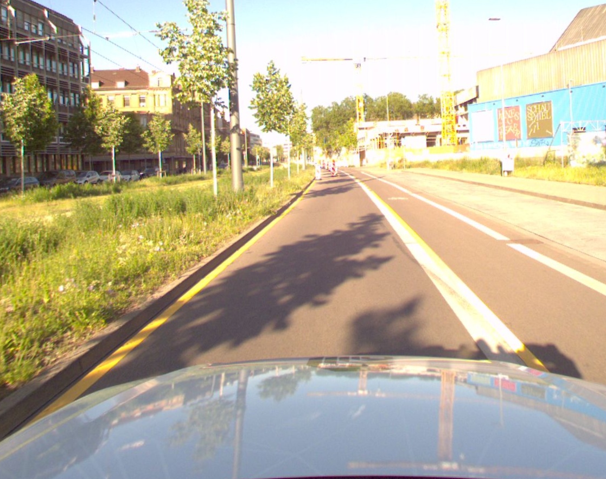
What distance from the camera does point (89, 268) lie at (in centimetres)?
571

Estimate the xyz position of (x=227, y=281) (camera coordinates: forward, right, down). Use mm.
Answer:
(7058, -958, 498)

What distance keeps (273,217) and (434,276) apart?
7.82m

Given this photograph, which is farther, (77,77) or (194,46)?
(77,77)

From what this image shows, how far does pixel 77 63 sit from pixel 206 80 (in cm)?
6299

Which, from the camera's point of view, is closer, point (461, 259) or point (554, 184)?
point (461, 259)

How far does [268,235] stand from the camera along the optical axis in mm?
11017

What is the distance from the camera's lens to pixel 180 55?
13.3 metres

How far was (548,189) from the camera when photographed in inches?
701

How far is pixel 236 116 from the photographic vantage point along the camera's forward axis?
55.1 ft

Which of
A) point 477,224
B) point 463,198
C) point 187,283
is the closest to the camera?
point 187,283

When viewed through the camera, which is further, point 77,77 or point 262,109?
point 77,77

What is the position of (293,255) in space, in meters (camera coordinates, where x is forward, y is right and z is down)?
(8.68, -0.13, 0.22)

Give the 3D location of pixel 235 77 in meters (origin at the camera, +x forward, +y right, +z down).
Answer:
(14.48, -1.87, -4.50)

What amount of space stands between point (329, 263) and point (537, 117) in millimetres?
63732

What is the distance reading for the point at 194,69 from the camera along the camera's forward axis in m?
13.2

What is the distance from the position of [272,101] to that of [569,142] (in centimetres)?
1614

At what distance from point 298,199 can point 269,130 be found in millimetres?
6631

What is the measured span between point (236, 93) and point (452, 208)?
7723 millimetres

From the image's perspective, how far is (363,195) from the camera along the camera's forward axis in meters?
22.1

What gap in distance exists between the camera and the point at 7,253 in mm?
8274

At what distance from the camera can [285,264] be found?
7878 millimetres

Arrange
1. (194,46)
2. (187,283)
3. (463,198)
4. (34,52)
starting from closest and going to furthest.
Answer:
(187,283) < (194,46) < (463,198) < (34,52)
